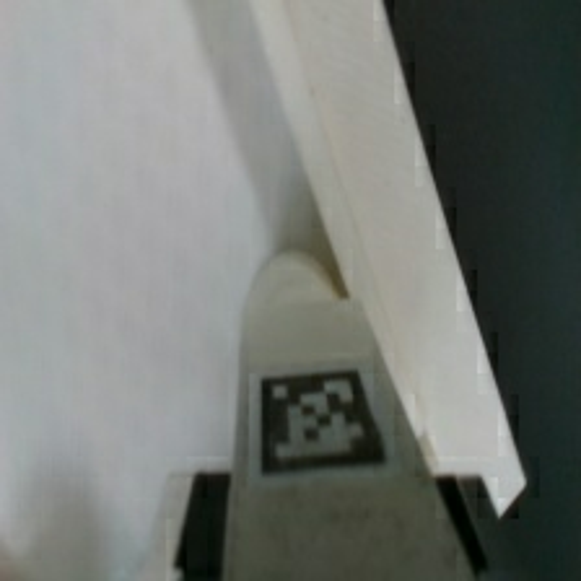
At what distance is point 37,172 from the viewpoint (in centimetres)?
12.2

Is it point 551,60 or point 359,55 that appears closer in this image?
point 359,55

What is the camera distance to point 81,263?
0.13 meters

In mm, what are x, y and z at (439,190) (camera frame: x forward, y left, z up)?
(134, -47, 18)

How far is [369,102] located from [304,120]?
0.053 ft

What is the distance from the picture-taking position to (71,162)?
0.402 feet

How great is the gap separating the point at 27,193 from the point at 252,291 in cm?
6.9

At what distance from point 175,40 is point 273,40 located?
3.8 cm

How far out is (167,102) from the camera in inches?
4.81

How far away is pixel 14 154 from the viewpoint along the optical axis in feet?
0.40

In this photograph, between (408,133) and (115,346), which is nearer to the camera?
(408,133)

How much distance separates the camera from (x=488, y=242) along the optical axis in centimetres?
13.8

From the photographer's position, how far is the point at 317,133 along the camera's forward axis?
101 mm

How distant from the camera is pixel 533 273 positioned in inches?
5.53

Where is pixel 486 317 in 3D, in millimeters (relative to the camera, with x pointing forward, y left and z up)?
(141, -66, -6)

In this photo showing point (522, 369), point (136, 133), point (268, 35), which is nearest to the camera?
point (268, 35)

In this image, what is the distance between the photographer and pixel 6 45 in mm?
117

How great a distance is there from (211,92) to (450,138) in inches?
2.98

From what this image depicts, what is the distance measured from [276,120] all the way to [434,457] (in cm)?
7.2

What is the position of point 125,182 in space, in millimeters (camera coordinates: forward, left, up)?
(124, 51, 18)

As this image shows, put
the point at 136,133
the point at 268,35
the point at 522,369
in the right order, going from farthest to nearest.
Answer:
the point at 522,369, the point at 136,133, the point at 268,35

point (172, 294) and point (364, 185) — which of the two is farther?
point (172, 294)
